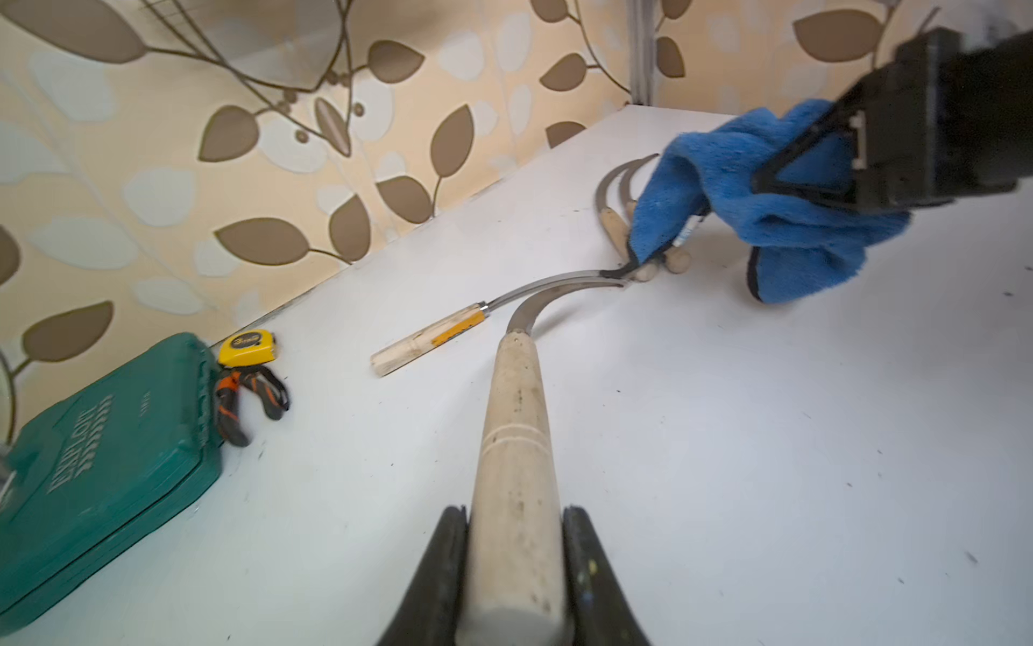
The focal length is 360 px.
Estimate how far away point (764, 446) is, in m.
0.24
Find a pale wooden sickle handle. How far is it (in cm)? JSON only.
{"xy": [417, 344], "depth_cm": 38.9}
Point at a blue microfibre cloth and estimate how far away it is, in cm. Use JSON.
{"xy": [808, 240], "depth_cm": 24.4}
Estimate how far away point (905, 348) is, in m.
0.26
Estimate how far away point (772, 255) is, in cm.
27.5
